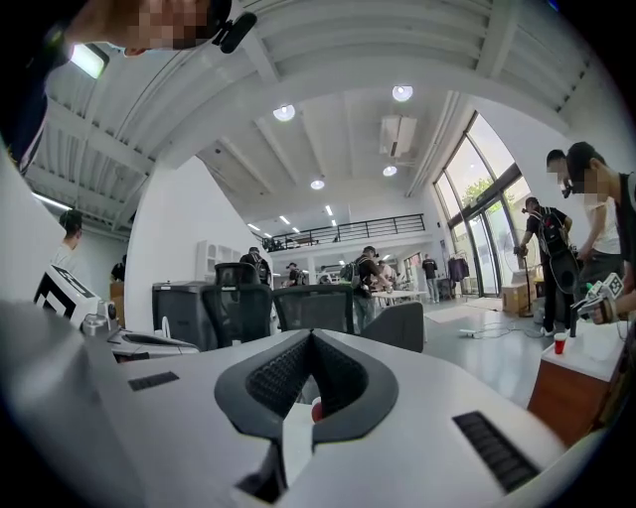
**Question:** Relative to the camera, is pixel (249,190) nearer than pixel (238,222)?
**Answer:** no

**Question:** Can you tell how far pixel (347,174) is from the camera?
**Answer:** approx. 5.68 metres

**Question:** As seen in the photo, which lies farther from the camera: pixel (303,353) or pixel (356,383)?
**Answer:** pixel (303,353)

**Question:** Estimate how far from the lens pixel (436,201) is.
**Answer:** approx. 4.37 metres

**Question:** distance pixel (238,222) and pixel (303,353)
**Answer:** approx. 4.03 metres

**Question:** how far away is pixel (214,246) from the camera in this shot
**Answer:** approx. 2.47 metres

